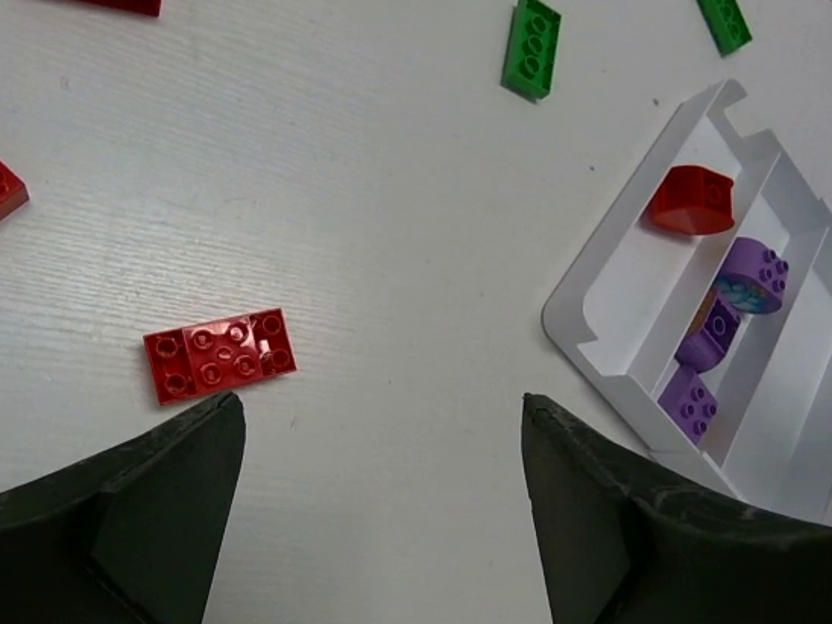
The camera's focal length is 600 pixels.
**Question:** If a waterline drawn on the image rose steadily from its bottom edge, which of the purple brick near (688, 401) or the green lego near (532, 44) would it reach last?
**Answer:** The green lego.

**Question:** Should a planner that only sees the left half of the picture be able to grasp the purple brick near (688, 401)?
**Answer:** No.

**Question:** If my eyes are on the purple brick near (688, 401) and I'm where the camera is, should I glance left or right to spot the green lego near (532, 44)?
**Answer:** Left.

